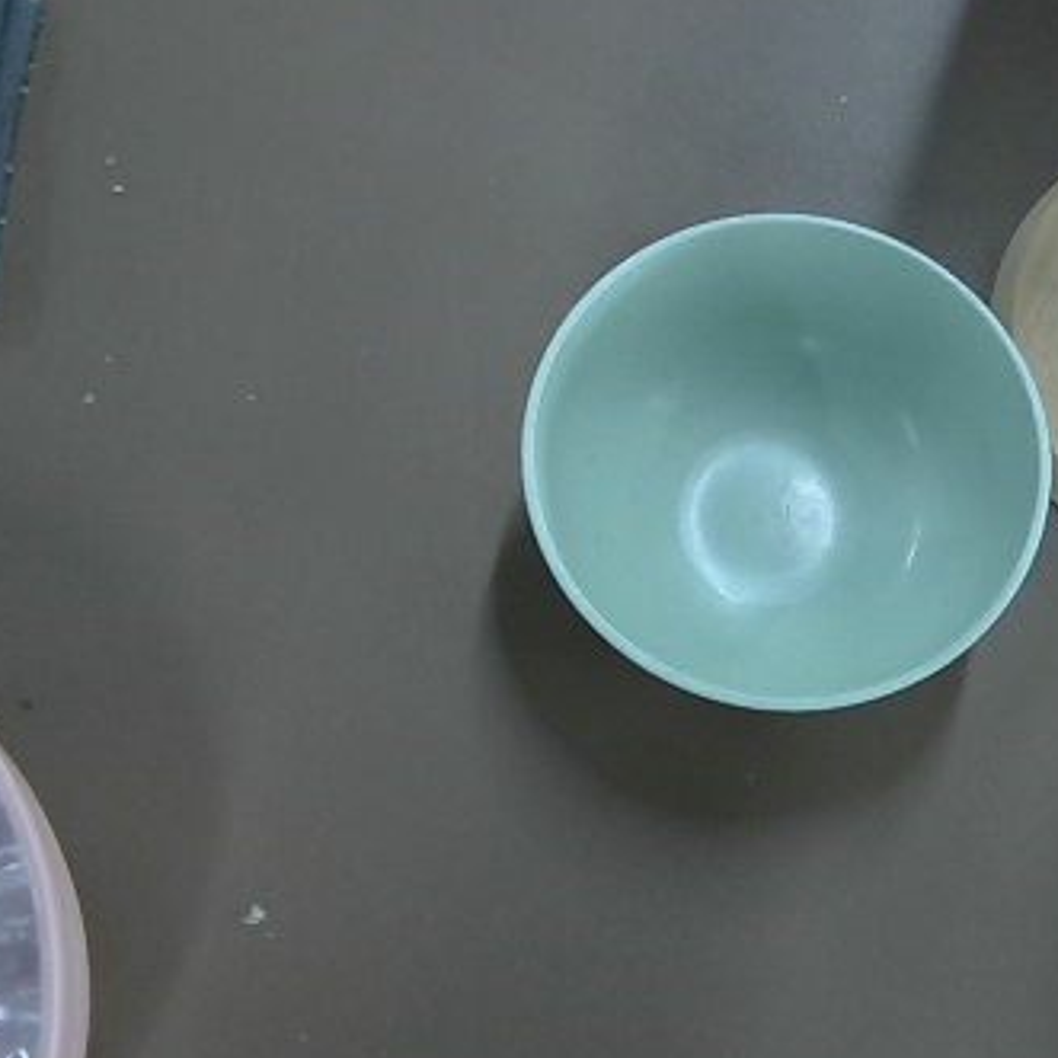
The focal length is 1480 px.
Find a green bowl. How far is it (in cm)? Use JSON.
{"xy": [791, 436], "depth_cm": 42.5}
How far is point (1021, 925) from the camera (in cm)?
39.7
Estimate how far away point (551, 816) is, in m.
0.399
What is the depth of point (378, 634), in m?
0.411
